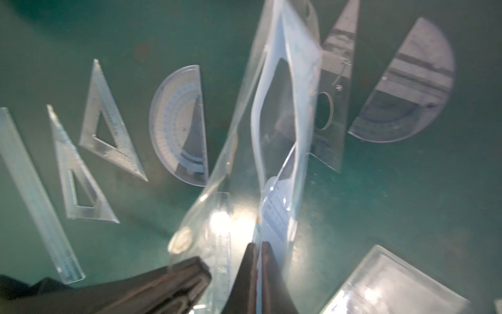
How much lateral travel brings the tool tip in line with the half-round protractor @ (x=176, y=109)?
8 centimeters left
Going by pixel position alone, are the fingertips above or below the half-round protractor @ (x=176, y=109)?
below
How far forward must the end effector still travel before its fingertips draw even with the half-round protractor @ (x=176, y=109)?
11 centimeters
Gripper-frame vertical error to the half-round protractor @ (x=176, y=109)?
5 centimeters up
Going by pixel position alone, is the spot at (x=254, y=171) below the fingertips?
no
